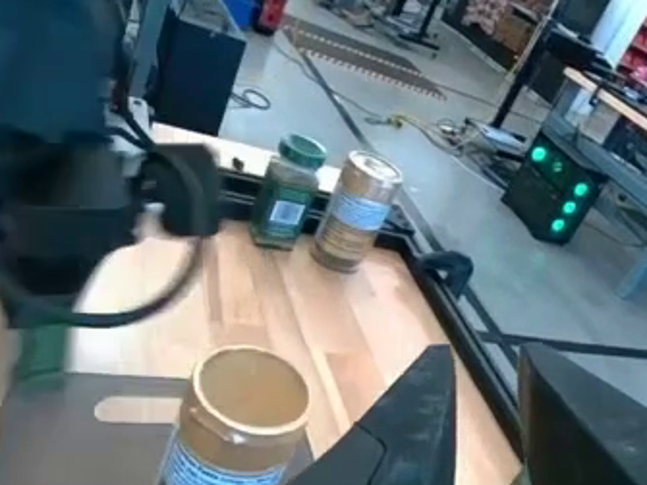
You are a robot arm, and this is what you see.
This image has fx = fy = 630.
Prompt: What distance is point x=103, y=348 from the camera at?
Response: Close to 17.7 in.

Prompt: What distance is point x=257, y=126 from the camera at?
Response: Close to 124.6 in.

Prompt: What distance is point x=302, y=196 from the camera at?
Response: Close to 24.2 in.

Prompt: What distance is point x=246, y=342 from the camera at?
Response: Close to 20.0 in.

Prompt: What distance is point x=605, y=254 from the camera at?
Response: Close to 146.1 in.

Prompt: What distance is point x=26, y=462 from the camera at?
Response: Close to 12.4 in.

